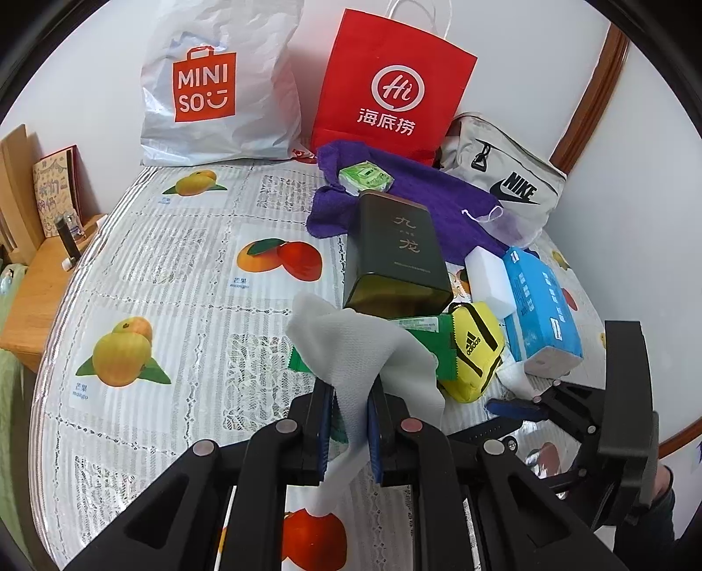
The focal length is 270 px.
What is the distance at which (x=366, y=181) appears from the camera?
1.100 feet

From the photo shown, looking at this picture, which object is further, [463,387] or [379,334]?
[463,387]

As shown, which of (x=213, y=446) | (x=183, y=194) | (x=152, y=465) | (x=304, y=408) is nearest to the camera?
(x=213, y=446)

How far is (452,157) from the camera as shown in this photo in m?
0.458

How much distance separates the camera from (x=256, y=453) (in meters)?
0.063

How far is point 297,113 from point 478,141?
1.152 feet

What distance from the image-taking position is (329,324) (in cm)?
9.8

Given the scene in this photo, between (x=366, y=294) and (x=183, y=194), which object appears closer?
(x=366, y=294)

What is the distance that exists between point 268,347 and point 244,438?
0.072m

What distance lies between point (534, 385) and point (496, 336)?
0.086 metres

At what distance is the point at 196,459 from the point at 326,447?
0.041 meters

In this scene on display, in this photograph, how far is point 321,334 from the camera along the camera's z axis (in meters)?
0.097

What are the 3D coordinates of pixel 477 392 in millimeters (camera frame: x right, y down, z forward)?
(107, 71, 193)

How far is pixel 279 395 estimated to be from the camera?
0.178 metres

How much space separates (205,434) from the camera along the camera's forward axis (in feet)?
0.480

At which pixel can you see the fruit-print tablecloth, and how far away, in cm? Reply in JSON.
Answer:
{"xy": [184, 272], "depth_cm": 21.4}

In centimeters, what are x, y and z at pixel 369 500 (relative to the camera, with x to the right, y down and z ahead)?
(1.6, 13.2, 14.8)

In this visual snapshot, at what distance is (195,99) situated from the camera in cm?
21.7

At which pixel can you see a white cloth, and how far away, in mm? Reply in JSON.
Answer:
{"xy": [351, 352], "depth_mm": 99}
